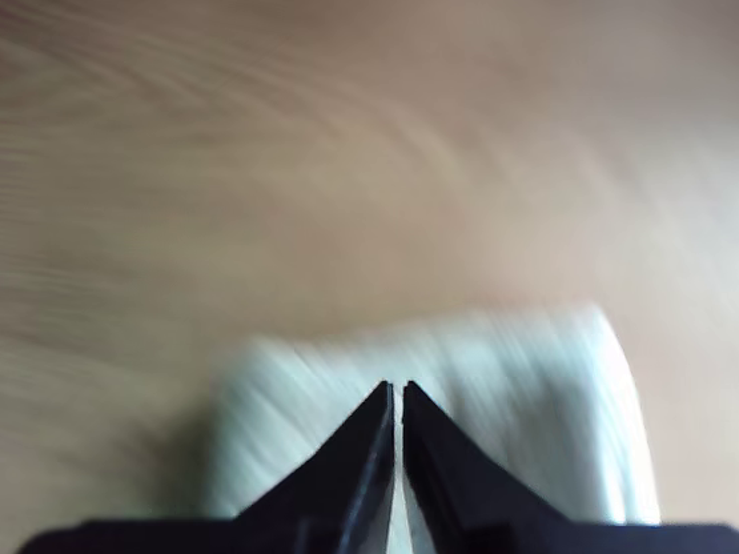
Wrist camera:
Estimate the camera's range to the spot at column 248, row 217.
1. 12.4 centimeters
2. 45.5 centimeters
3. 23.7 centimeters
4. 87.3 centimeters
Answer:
3
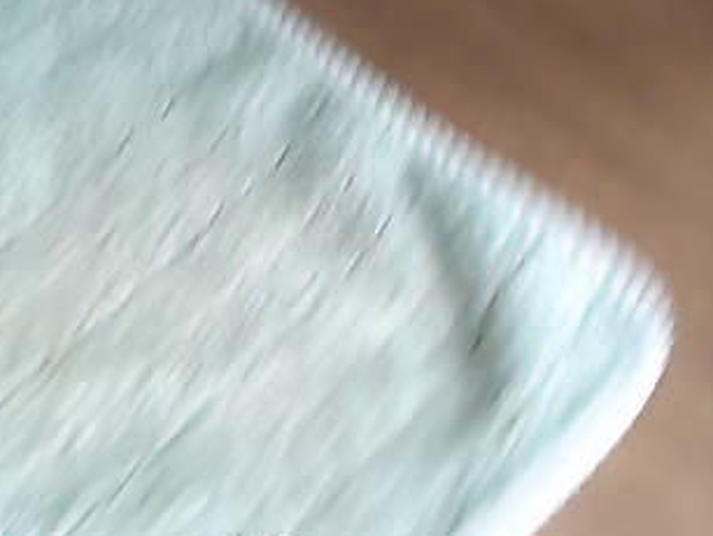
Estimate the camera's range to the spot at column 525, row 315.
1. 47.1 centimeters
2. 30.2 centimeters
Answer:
2
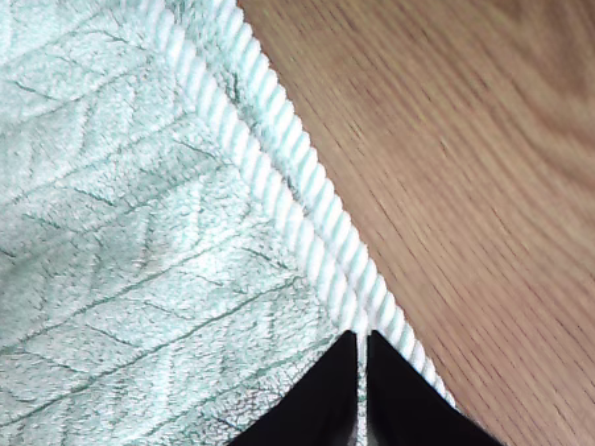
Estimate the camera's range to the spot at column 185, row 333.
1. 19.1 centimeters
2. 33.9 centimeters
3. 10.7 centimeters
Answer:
1
